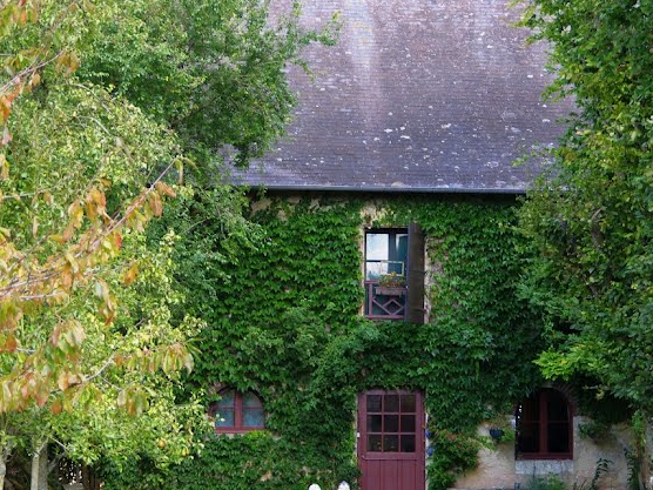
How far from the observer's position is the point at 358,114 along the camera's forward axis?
24.8 m

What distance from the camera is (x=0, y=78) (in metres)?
14.2

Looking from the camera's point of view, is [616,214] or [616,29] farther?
[616,214]

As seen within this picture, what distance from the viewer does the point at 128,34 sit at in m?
18.0

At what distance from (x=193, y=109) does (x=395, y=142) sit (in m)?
4.88

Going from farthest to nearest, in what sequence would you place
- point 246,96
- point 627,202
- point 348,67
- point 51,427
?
point 348,67, point 246,96, point 627,202, point 51,427

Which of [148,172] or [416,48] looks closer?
[148,172]

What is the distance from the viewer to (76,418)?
1216 centimetres

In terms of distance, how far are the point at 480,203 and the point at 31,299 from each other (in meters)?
18.3

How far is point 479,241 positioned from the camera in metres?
23.4

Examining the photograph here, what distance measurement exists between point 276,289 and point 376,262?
6.57 feet

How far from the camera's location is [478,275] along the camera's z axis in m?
23.4

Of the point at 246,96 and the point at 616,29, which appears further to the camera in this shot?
the point at 246,96

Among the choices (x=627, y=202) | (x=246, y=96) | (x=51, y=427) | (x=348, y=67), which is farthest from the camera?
(x=348, y=67)

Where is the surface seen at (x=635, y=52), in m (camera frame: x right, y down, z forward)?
(3.25, -2.03, 13.45)

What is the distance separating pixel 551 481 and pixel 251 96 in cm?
894

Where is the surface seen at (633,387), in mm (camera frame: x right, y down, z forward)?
(4209, 1947, 17440)

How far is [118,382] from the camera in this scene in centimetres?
1273

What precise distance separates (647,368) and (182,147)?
7.68 meters

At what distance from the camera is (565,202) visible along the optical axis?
731 inches

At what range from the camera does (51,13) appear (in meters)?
15.1

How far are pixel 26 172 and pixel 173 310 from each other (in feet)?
27.0

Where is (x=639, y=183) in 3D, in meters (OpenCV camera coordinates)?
(3.35, -0.66, 13.68)
